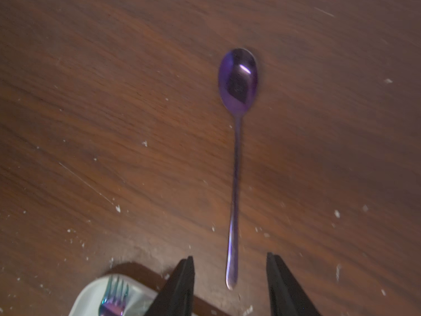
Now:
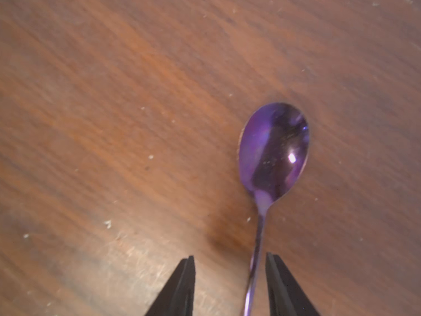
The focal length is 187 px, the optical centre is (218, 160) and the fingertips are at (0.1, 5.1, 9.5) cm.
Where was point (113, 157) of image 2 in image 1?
[143, 102]
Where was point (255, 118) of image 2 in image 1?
[223, 60]
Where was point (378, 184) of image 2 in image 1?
[307, 93]
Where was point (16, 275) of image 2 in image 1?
[91, 185]
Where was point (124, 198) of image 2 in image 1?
[153, 126]
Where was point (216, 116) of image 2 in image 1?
[203, 69]
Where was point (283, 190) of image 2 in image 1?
[247, 102]
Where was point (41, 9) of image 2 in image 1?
[91, 23]
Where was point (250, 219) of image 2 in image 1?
[231, 126]
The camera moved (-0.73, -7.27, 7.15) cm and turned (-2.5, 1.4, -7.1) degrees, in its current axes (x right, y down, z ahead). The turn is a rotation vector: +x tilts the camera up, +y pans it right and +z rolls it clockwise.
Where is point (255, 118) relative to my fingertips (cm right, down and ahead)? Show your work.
Same point in image 1: (223, 60)
Lens distortion: small, but non-square pixels can throw off triangulation
Depth: about 10.9 cm
Right of the camera: about 2.2 cm
Down from the camera: about -2.3 cm
From the fingertips = (right, down, depth) - fingertips = (2.2, -2.3, 10.9) - (0.1, 5.1, 9.5) = (2.1, -7.4, 1.4) cm
Between the fingers? no
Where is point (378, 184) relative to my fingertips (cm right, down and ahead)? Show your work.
Same point in image 1: (307, 93)
Lens distortion: small, but non-square pixels can throw off triangulation
Depth: about 11.1 cm
Right of the camera = (x - centre x) * depth / focal length = (378 - 218) * 11.1 / 187 = 9.5 cm
Down from the camera = (y - centre y) * depth / focal length = (184 - 160) * 11.1 / 187 = 1.4 cm
From the fingertips = (right, down, depth) - fingertips = (9.5, 1.4, 11.1) - (0.1, 5.1, 9.5) = (9.4, -3.7, 1.6) cm
Between the fingers? no
